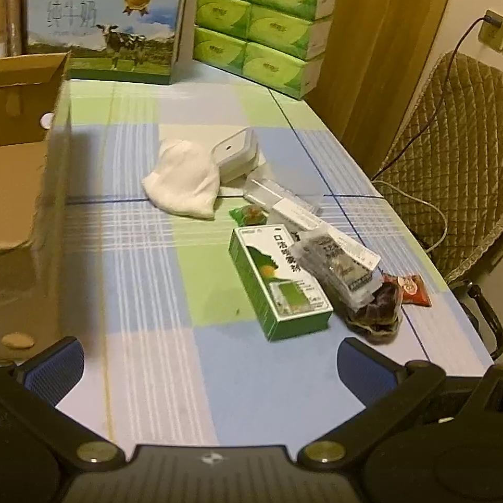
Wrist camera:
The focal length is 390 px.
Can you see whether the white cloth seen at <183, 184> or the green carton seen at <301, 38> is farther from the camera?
Depth comparison of the white cloth seen at <183, 184> and the green carton seen at <301, 38>: the farther is the green carton.
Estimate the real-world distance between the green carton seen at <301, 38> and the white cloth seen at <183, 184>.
The distance from the green carton seen at <301, 38> to the white cloth seen at <183, 184> is 40.9cm.
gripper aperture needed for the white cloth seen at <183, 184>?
The true width of the white cloth seen at <183, 184> is 7.9cm.
